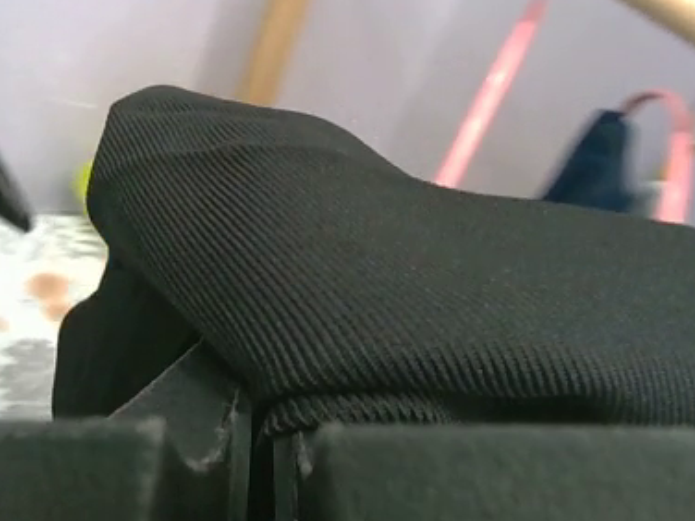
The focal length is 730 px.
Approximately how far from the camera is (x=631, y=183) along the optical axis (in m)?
0.654

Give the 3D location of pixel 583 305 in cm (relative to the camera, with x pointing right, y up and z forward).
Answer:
(3.2, -0.6, 10.3)

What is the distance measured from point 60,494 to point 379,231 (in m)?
0.076

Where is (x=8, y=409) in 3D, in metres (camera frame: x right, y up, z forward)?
(-0.346, -0.152, 0.722)

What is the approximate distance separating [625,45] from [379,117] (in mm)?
393

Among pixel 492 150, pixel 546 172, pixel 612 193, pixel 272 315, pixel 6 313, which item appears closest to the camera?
pixel 272 315

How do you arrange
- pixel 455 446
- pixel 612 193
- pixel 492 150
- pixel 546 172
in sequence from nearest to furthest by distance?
1. pixel 455 446
2. pixel 612 193
3. pixel 546 172
4. pixel 492 150

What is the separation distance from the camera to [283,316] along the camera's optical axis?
3.64 inches

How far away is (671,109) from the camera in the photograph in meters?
0.722

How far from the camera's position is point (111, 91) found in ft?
2.856

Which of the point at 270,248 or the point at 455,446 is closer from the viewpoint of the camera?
the point at 455,446

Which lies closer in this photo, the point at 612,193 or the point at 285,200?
the point at 285,200

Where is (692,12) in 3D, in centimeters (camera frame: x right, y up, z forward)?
(21.6, 15.7, 46.5)

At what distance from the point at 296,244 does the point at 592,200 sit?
0.548 metres

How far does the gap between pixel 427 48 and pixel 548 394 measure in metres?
0.971

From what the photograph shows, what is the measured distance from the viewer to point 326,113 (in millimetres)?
1027

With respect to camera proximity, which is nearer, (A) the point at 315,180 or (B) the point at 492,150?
(A) the point at 315,180

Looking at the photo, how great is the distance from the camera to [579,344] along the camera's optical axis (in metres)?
0.096

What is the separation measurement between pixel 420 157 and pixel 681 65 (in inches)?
16.34

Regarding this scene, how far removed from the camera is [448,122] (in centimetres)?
100.6

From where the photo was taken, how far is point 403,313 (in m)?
0.093

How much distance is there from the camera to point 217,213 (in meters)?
0.104

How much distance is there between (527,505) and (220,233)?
75 mm
